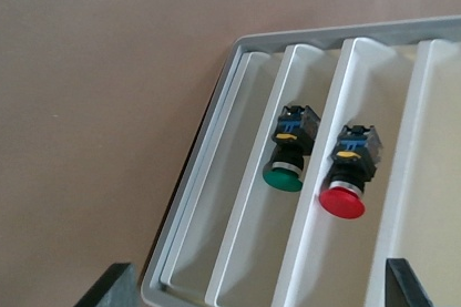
Input: Does the red-capped button at (338,201) lie on the left-hand or right-hand side of the gripper?
Output: right
Input: How far ahead, along the approach direction, is the red-capped button at (338,201) from the gripper fingers? A rough figure will do.
Output: ~7 in
